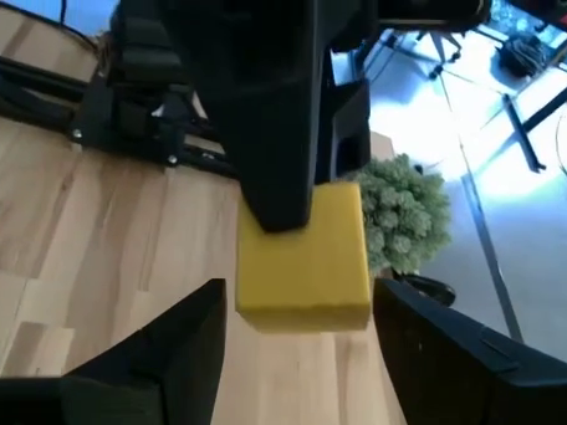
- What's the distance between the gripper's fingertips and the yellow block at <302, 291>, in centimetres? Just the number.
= 1.2
